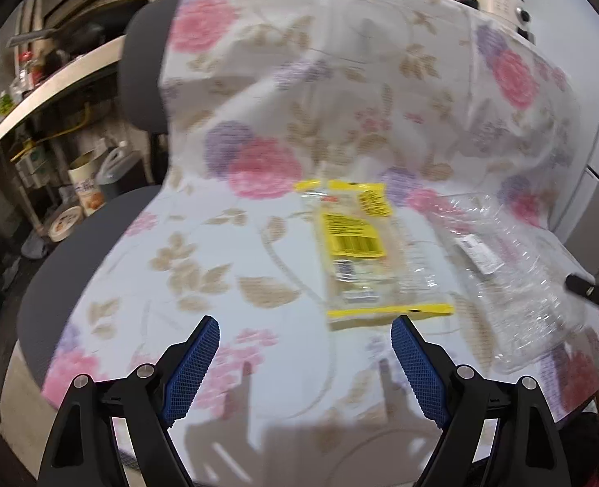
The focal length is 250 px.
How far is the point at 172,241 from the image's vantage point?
25.6cm

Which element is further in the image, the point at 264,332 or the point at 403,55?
the point at 403,55

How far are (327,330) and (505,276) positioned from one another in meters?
0.228

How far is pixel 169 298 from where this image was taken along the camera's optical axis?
0.644 feet

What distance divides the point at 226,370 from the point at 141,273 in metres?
0.140

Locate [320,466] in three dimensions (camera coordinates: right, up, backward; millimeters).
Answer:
(12, -131, -105)

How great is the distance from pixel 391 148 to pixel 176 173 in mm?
328

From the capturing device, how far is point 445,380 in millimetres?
63

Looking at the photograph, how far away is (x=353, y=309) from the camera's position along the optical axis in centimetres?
18.5

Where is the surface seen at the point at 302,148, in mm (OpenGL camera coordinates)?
(3, 129, -329)

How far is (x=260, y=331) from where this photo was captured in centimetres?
17.5

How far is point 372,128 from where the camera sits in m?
0.310

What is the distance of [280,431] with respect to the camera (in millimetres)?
121

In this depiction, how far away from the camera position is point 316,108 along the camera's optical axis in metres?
0.291

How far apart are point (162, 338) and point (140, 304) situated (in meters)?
0.046

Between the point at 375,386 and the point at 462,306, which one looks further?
the point at 462,306

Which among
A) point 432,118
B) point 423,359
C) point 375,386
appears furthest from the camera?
point 432,118

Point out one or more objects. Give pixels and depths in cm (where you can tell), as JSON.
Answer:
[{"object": "grey chair", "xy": [142, 68], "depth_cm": 26.2}, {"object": "flat yellow-and-clear wrapper", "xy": [363, 252]}, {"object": "clear plastic clamshell tray", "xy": [518, 284]}, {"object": "floral cloth", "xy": [260, 96], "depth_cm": 28.6}]
